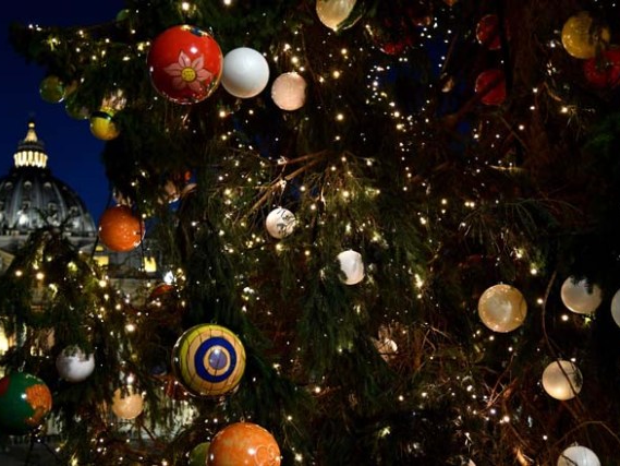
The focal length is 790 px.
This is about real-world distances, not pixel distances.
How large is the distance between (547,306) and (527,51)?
5.74ft

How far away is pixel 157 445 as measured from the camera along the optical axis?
552 centimetres

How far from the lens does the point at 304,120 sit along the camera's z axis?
15.3 feet

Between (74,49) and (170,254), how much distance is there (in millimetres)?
1126

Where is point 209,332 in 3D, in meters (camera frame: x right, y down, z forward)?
(-0.39, 0.39, 3.07)

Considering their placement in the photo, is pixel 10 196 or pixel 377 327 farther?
pixel 10 196

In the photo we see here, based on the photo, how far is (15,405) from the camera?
10.6ft

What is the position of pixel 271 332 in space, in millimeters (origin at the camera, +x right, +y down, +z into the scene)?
(-255, 663, 5279)

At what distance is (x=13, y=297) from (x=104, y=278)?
0.48 m

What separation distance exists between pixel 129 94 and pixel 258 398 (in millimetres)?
1420

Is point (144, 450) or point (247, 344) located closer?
point (247, 344)

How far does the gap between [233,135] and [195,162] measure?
4.04ft

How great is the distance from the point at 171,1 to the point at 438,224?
2238mm

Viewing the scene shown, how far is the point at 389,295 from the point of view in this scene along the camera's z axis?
440 cm

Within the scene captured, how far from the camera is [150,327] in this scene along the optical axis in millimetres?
4560

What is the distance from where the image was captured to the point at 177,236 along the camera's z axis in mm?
3853

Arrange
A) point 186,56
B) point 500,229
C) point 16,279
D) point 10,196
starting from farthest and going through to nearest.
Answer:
1. point 10,196
2. point 500,229
3. point 16,279
4. point 186,56

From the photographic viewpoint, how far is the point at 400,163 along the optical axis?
5005 millimetres

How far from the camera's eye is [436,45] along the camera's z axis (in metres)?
5.55

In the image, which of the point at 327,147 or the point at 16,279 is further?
the point at 327,147

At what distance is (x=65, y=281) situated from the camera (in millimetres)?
3617

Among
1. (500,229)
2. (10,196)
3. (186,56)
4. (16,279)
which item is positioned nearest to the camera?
(186,56)

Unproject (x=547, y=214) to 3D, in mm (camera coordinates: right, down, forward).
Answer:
(1174, -92, 3911)
